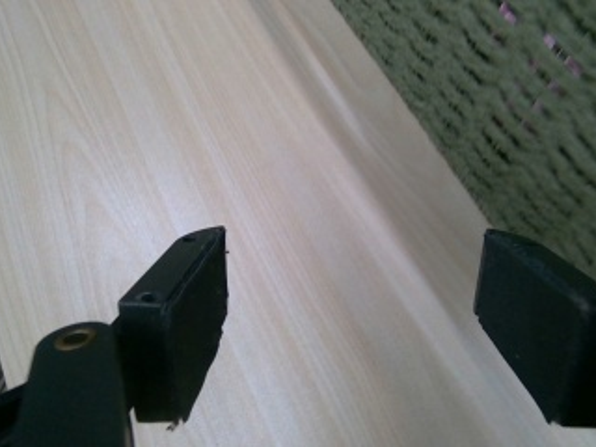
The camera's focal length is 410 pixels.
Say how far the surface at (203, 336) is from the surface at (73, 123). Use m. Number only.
0.211
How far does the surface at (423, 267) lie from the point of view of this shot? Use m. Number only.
0.191
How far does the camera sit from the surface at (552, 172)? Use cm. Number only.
13.3
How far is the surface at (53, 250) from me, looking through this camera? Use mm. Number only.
220
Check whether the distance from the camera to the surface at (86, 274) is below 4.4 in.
no
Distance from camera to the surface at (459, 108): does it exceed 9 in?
no
